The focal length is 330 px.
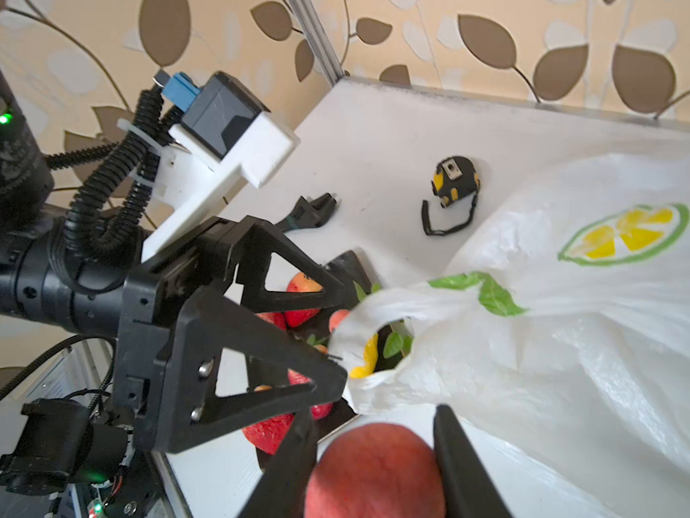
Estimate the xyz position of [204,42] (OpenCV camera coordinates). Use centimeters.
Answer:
(-27.1, -39.8, 65.0)

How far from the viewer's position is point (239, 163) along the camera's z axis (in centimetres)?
15.8

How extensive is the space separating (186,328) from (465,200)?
0.423 metres

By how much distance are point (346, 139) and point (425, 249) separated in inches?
12.51

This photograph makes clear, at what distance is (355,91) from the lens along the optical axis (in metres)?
0.748

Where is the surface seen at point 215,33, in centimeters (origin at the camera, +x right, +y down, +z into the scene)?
(-25.3, -41.9, 65.6)

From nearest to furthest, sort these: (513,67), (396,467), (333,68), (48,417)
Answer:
(396,467) < (48,417) < (513,67) < (333,68)

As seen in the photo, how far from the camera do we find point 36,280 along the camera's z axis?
17.1cm

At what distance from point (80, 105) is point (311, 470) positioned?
713 mm

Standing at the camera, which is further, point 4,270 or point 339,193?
point 339,193

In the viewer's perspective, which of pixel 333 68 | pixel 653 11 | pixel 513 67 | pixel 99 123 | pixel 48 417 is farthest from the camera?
pixel 333 68

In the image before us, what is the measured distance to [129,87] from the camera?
607 millimetres

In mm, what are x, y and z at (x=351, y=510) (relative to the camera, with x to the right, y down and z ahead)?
(2, 51, 76)

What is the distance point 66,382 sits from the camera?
66.4cm

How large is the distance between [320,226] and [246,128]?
42.1 centimetres

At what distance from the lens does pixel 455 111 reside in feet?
1.869

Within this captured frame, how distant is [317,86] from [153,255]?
0.796 metres

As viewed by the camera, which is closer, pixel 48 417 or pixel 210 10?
pixel 48 417

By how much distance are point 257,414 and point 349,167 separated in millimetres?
515

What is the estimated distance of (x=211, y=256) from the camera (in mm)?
196

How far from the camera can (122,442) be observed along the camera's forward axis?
1.642 ft

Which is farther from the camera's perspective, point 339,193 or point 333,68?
point 333,68

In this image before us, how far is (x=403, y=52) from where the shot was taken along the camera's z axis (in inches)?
25.15
